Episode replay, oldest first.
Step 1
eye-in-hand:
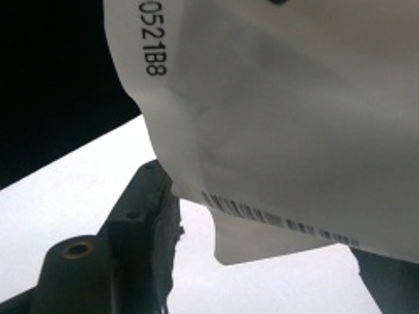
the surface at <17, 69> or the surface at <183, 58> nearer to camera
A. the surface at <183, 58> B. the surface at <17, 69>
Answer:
A
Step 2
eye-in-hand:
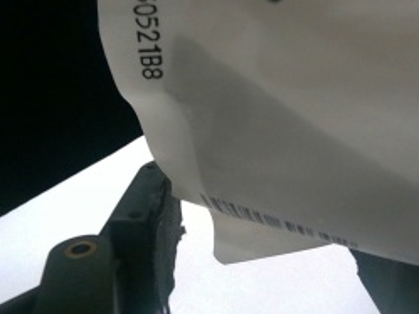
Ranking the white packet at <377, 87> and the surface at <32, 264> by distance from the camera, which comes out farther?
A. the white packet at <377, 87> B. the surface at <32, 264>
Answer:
B
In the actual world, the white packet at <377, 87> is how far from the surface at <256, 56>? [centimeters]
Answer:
2.0 cm
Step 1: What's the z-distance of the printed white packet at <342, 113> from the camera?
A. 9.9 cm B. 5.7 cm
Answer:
B
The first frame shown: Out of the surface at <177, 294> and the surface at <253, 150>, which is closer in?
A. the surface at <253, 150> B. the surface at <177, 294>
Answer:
A
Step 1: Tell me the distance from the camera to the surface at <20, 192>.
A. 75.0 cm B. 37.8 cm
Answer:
B
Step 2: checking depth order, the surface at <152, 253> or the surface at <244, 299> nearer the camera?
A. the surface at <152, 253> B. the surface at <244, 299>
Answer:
A
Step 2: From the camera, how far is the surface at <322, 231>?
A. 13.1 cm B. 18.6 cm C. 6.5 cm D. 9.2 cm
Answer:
C
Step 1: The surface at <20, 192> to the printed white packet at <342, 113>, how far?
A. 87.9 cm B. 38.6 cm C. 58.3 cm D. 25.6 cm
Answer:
B
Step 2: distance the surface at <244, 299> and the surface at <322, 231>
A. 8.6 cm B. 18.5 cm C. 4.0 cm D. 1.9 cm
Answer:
B
